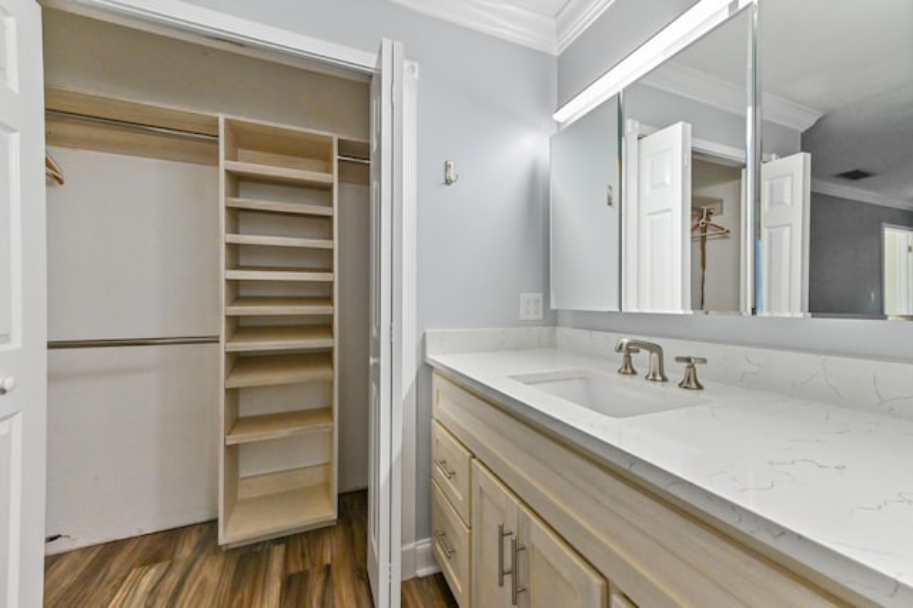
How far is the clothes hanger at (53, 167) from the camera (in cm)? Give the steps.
Edge pixels: (45, 156), (64, 184)
True size ~ 13.8 cm
Size in pixels = sqrt((64 - 45)**2 + (184 - 156)**2) = 34 px
Focal length ~ 370 px
Distance from the camera = focal length * true size / size in pixels = 370 * 13.8 / 34 = 150.2 cm
